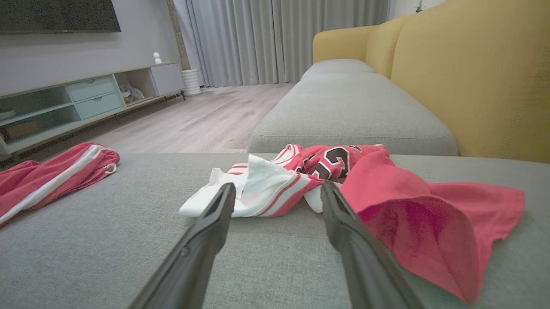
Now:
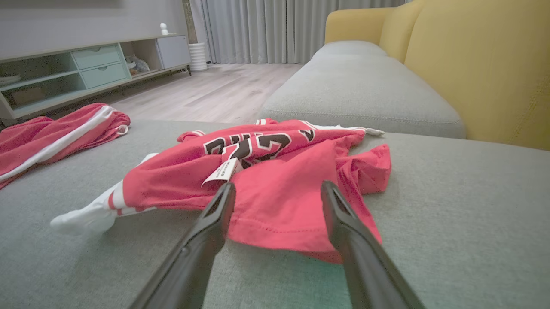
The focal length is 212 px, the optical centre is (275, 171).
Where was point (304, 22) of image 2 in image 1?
[292, 44]
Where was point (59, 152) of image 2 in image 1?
[46, 197]
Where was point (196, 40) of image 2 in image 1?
[189, 66]
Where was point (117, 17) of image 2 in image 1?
[111, 49]
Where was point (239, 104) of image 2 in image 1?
[233, 126]
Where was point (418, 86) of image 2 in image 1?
[406, 102]
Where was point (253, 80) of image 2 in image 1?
[246, 101]
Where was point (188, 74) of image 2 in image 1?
[182, 99]
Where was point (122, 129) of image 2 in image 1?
[110, 168]
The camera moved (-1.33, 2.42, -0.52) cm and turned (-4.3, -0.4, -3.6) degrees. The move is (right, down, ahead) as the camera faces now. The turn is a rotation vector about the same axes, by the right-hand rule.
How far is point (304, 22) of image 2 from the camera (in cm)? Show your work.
Same point in image 1: (292, 44)
Lens distortion: small
With the camera's turn undone = (292, 44) rotated by (4.3, 0.4, 3.6) degrees = (303, 23)
Disparity in x = 303 - 304 = -1 px, too small to triangulate
Depth by eye: about 304.0 cm
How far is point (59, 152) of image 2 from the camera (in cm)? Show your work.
Same point in image 1: (46, 197)
Lens distortion: too large to triangulate
Depth by eye: about 31.0 cm
